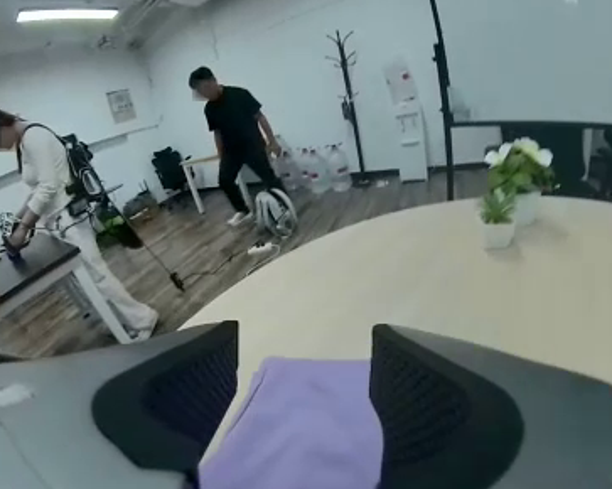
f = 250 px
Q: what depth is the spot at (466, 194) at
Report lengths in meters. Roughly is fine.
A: about 2.05m
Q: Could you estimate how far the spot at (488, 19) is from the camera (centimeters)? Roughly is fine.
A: about 52cm
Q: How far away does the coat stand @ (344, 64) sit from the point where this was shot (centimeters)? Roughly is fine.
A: about 228cm
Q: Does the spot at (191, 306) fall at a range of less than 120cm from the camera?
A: no
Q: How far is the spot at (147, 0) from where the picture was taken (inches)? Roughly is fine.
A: about 85in
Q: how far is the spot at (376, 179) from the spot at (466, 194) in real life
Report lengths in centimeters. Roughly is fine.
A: about 110cm
